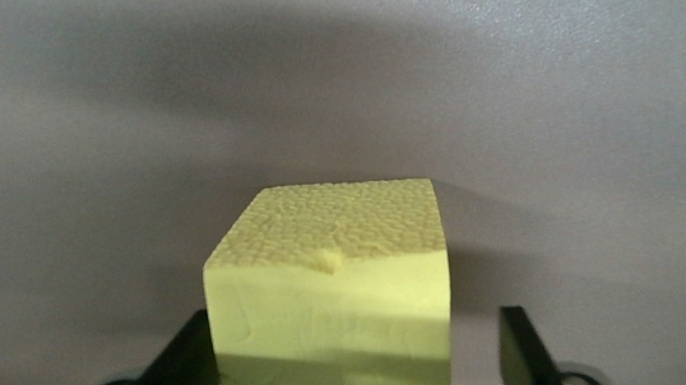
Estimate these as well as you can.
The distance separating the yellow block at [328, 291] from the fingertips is 60 millimeters.
